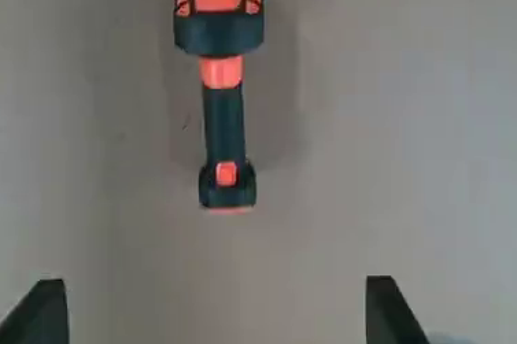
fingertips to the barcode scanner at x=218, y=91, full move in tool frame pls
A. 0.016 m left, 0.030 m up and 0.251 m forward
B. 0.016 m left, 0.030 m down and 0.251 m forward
A
